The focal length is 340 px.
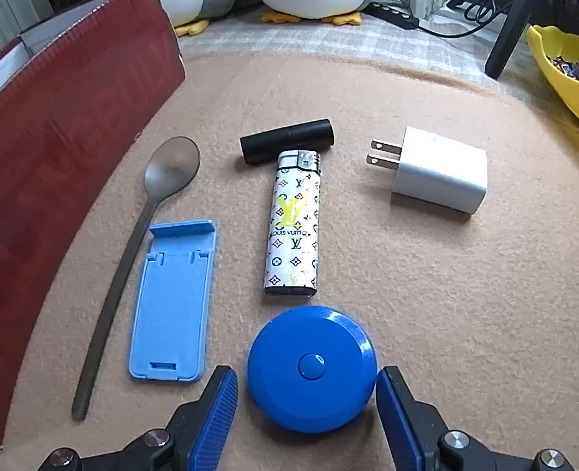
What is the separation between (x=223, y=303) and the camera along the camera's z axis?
0.493 feet

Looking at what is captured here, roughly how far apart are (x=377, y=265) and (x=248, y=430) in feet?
0.307

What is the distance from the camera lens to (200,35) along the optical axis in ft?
1.067

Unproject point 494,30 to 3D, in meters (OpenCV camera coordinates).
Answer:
(0.240, -0.264, 0.299)

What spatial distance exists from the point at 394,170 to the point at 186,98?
0.171 metres

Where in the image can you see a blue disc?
(312, 369)

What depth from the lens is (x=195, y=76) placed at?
26.4cm

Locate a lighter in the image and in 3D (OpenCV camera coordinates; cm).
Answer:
[292,229], at (0.1, -0.3, 15.5)

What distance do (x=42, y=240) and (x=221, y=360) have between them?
0.128 metres

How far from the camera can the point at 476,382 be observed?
0.390 ft

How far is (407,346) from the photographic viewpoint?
5.17 inches

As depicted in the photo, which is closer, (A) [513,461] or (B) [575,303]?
(A) [513,461]

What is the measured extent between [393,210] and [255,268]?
0.250ft

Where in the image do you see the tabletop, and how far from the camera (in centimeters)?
[522, 317], 13.1 centimeters

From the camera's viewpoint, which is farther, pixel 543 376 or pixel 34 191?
pixel 34 191

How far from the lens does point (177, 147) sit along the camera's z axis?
0.630 feet

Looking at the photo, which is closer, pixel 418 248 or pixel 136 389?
pixel 136 389

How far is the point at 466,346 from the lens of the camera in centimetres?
12.8

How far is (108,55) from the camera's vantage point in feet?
0.564

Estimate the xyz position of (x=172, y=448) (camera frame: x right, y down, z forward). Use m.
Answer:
(-0.031, 0.052, 0.069)
